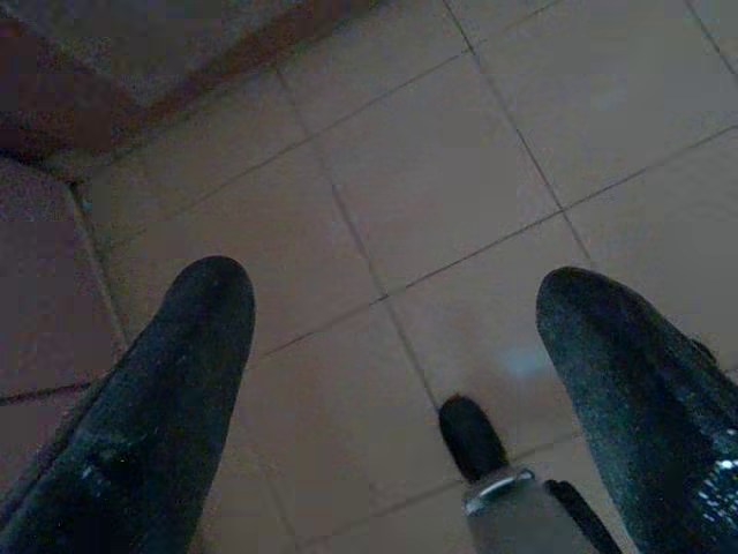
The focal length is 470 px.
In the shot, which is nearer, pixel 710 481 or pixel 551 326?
pixel 710 481

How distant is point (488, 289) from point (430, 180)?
18.8 cm

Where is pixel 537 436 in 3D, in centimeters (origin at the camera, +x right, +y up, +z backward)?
(22.5, -22.2, -64.2)

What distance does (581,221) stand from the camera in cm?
66.4

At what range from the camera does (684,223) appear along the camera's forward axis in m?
0.635

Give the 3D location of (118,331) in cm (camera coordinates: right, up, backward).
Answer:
(-42.8, -9.3, -77.4)

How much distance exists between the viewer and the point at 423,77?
73.4cm

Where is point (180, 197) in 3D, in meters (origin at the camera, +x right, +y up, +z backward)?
(-0.346, 0.139, -0.829)

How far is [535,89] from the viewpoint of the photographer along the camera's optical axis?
69.6 centimetres

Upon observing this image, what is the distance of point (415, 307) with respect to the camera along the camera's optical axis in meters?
0.701

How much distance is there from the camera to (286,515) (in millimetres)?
717

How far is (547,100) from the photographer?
691mm

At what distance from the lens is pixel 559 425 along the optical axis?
63.8cm

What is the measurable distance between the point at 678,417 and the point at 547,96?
2.375 feet

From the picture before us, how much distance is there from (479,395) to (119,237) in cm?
69.0

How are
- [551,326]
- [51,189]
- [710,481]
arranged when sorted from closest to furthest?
[710,481], [551,326], [51,189]

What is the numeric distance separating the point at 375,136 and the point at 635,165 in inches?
15.10

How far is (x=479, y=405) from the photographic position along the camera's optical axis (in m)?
0.662

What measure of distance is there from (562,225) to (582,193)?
0.055 m

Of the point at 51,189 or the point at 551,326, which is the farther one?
the point at 51,189

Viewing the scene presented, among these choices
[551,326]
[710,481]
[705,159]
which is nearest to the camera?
[710,481]

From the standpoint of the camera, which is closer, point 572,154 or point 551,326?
point 551,326

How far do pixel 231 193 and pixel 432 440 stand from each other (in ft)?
1.703
